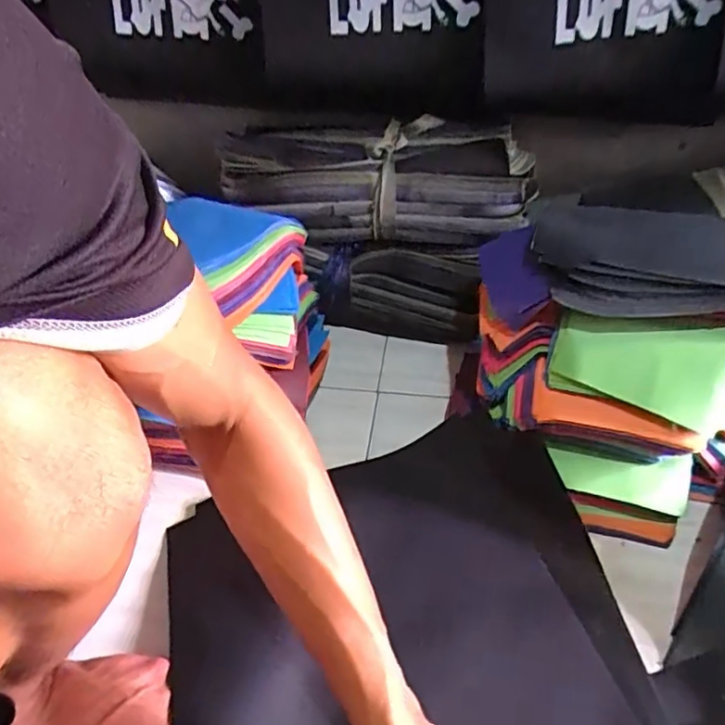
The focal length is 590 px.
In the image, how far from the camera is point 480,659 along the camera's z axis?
500 millimetres

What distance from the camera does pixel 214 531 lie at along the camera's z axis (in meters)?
0.603

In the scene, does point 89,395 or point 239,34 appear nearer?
point 89,395

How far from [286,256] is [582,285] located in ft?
1.007

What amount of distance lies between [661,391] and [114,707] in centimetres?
52.8

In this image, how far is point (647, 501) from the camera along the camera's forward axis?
0.575m

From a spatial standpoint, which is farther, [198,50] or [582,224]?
[198,50]

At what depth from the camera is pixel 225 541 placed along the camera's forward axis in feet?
1.943

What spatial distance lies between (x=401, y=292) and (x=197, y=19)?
467 mm

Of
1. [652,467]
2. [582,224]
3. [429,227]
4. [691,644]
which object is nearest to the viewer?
[691,644]

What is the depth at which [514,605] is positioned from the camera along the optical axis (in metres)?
0.539

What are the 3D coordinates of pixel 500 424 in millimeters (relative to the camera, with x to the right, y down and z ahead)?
(149, 67, 634)

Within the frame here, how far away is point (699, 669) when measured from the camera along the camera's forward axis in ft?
1.648

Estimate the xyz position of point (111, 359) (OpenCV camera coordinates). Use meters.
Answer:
(-0.091, -0.001, 0.213)

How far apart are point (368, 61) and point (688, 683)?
0.823m

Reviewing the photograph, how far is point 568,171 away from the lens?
0.949 metres

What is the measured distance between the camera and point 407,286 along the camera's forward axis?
79.7 centimetres

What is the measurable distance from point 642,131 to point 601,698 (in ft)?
2.381

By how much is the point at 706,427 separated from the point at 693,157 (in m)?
0.519

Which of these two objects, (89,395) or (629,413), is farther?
(629,413)

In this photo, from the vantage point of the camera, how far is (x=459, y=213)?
78.9cm

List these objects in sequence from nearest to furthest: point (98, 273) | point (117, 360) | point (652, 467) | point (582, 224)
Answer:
point (98, 273) < point (117, 360) < point (652, 467) < point (582, 224)

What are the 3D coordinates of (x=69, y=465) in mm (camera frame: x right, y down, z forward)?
(-91, 32, 181)
